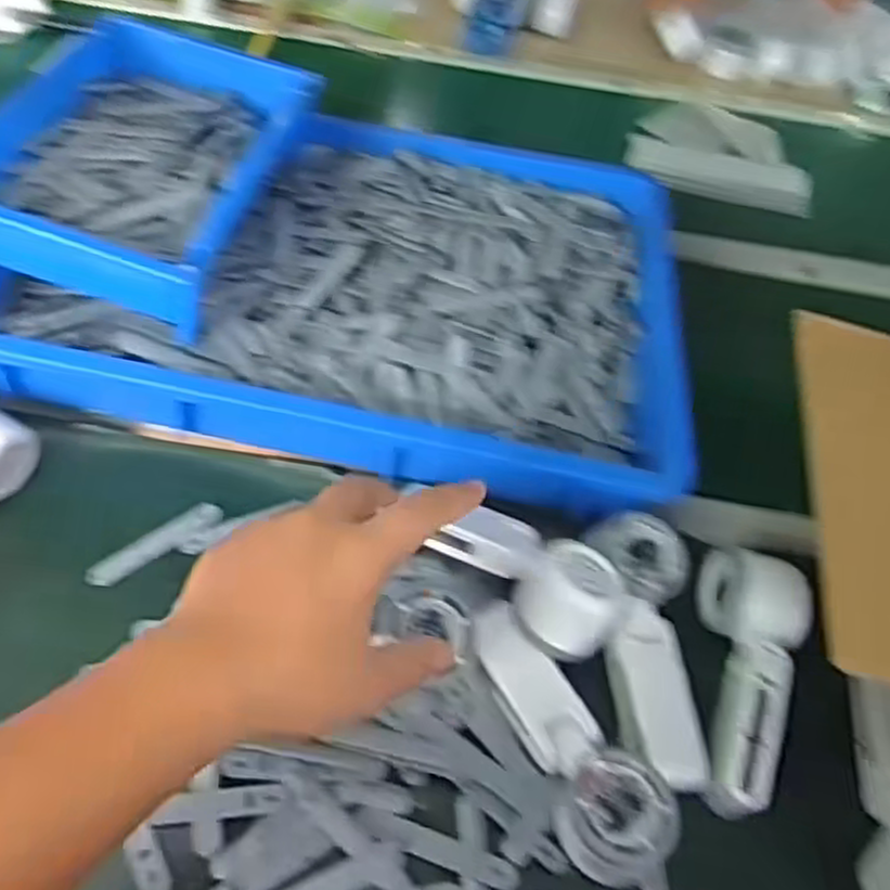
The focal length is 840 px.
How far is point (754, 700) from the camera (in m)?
0.524
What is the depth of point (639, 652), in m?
0.537
